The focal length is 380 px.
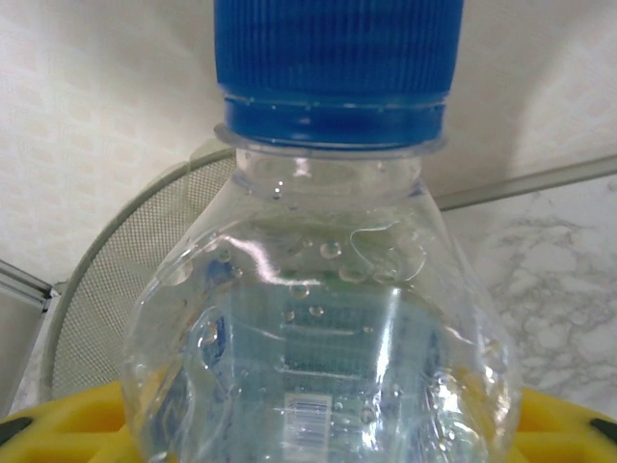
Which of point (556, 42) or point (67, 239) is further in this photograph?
point (67, 239)

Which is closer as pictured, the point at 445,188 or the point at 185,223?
the point at 185,223

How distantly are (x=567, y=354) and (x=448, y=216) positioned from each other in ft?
0.72

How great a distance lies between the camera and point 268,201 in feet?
0.55

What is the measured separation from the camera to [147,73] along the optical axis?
0.39 metres

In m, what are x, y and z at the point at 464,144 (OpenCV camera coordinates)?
(0.204, -0.118, 0.494)

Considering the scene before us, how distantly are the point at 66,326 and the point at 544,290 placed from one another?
49.1 centimetres

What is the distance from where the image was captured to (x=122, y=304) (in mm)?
332

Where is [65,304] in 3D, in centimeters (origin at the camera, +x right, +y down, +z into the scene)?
(-18.6, 5.3, 28.7)

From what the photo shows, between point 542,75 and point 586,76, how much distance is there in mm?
52

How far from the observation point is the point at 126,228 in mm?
327

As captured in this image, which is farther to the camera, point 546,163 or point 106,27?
point 546,163

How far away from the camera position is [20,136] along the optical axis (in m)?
0.45

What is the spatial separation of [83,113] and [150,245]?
0.657 feet

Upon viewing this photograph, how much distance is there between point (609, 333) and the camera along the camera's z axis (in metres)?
0.40

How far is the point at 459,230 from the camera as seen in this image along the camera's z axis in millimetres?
525

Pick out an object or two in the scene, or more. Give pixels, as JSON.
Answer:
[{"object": "clear bottle", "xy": [324, 356]}]

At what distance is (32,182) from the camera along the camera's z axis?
0.52 metres
